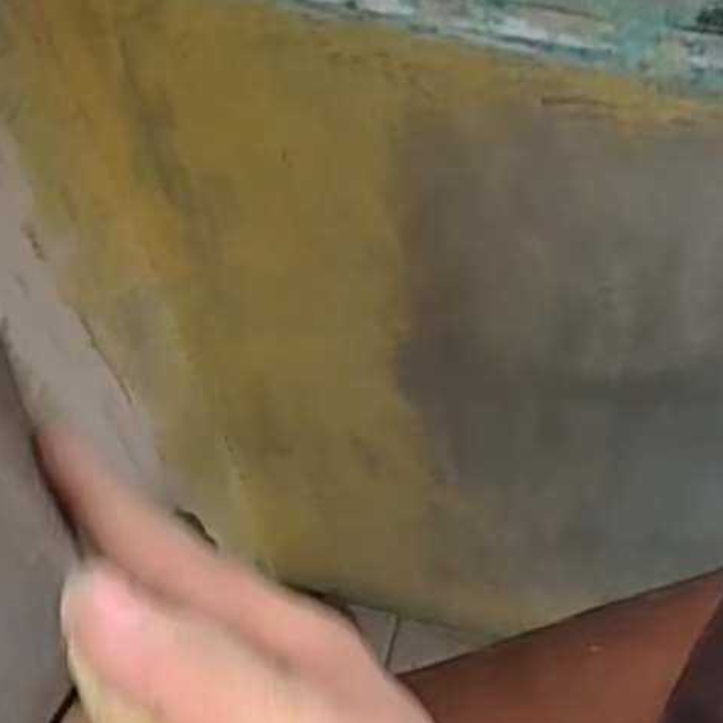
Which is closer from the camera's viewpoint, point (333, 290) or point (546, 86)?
point (546, 86)

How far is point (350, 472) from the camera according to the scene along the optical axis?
0.725m

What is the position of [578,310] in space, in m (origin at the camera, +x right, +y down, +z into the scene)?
(0.095, -0.022, 0.474)

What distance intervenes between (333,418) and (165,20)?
12.63 inches

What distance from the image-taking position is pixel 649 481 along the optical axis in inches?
24.71

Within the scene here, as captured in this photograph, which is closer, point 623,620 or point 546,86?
point 546,86

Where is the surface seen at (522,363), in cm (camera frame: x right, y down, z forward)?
(7.9, 0.2, 53.3)

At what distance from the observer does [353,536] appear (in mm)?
849

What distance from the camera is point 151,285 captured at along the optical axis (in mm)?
545

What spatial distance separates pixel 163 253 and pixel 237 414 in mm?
176

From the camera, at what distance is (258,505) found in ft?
2.802

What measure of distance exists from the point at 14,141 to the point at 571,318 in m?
0.240

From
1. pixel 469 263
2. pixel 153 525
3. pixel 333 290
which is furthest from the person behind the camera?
pixel 333 290

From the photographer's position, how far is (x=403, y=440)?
2.171ft

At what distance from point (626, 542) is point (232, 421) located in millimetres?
278

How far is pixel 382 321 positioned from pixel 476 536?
293mm

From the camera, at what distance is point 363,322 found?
537mm

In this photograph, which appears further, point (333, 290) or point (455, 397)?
point (455, 397)

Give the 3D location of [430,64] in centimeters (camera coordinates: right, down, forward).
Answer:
(2.3, -9.6, 36.6)

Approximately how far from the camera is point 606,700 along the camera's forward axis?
0.473 m

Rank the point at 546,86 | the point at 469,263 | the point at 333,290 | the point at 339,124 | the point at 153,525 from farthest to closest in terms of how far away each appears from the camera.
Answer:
the point at 333,290
the point at 469,263
the point at 339,124
the point at 546,86
the point at 153,525

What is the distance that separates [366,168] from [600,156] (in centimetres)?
9.3

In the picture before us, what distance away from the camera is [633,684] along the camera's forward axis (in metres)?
0.470
